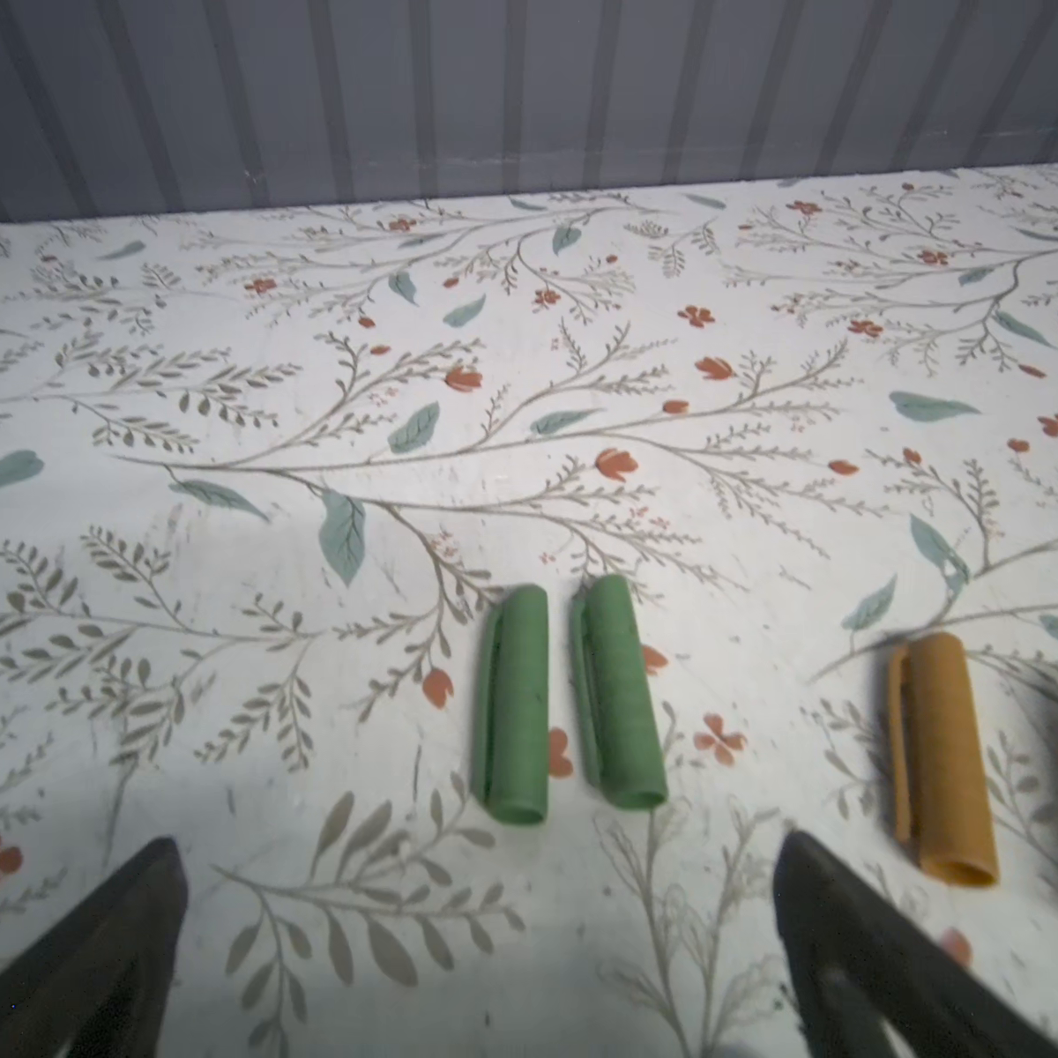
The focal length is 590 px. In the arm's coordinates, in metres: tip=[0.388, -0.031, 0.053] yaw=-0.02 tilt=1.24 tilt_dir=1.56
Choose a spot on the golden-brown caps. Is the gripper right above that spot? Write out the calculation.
Golden-brown caps: at (943, 761)
Spot straight below the gripper: (478, 929)
Gap right in the picture ≈ 0.105 m
Gap up in the picture ≈ 0.027 m
Picture right, in the arm's axes = (cos(yaw), sin(yaw)) = (cos(-0.02), sin(-0.02)) = (1.000, -0.020)
Picture up, in the arm's axes = (-sin(yaw), cos(yaw)) = (0.020, 1.000)
Move = gap right · picture right + gap up · picture up = 0.105 · (1.000, -0.020) + 0.027 · (0.020, 1.000) = (0.106, 0.025) m
New position = tip + move = (0.388, -0.031) + (0.106, 0.025) = (0.494, -0.006) m
Distance to move = √(0.106² + 0.025²) = 0.109 m
Lined up (within 0.02 m)? 0.109 ≥ 0.02, so no
